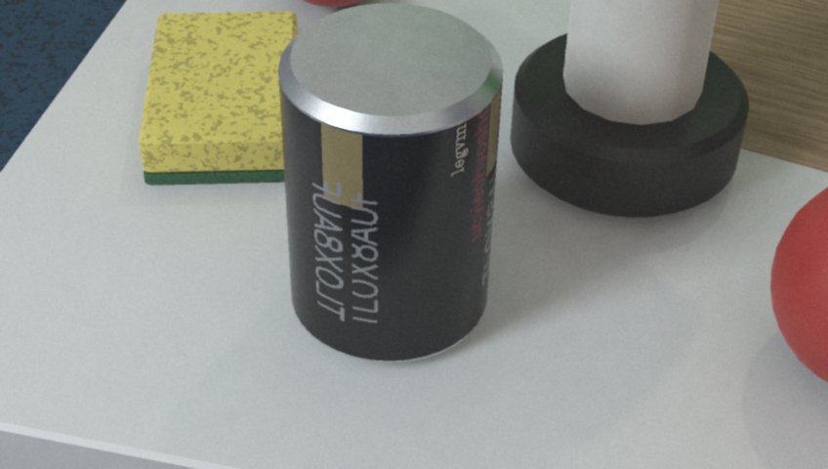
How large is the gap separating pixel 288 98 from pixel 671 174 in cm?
17.6

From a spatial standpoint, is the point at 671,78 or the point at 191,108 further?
the point at 191,108

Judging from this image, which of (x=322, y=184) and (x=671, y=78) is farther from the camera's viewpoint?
(x=671, y=78)

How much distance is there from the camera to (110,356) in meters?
0.50

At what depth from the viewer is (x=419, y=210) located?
0.45 m

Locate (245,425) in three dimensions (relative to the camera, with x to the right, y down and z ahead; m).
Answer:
(-0.058, 0.066, 0.474)

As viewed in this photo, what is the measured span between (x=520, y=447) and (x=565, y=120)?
14.6 centimetres

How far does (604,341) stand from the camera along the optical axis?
1.664 feet

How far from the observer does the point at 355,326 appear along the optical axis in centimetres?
48.2

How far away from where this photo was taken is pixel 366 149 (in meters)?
0.43

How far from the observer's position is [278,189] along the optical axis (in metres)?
0.57

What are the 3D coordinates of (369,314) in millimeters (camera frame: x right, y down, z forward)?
(-15, 28, 476)

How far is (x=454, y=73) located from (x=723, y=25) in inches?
10.62

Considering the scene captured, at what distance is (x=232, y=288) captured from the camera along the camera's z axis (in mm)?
525

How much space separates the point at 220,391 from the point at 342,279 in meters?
0.06

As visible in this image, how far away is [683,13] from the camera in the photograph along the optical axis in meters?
0.52

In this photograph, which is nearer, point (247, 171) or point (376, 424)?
point (376, 424)

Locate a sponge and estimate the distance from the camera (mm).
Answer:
(215,99), 577 mm
